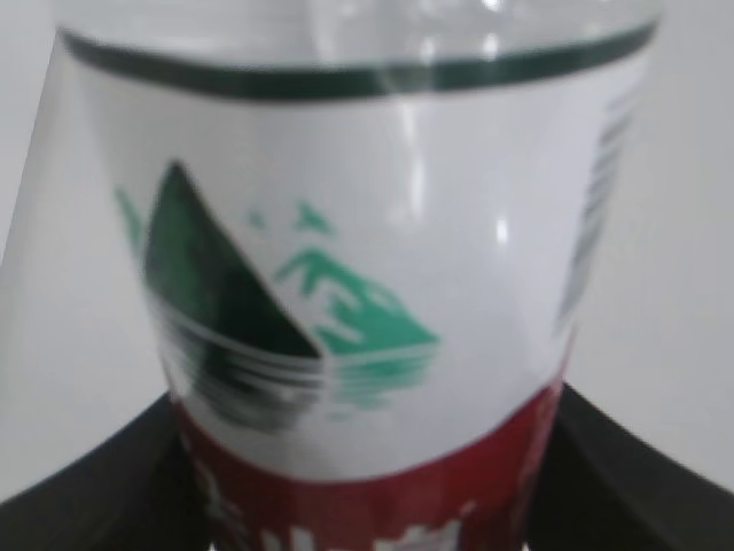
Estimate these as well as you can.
the spot at pixel x=173, y=450 z-depth (centimeters): 8.2
camera-nearest of the spot at pixel x=569, y=437 and the spot at pixel x=129, y=524: spot at pixel x=129, y=524
camera range to the spot at pixel x=75, y=476 (centimeters): 7.3
line length the spot at pixel x=638, y=455 to the spot at pixel x=569, y=437 (centimeters): 1.0
estimated depth of the spot at pixel x=638, y=455 (centimeters): 8.1
distance the spot at pixel x=129, y=524 to the spot at pixel x=75, y=476 (centimeters): 1.3
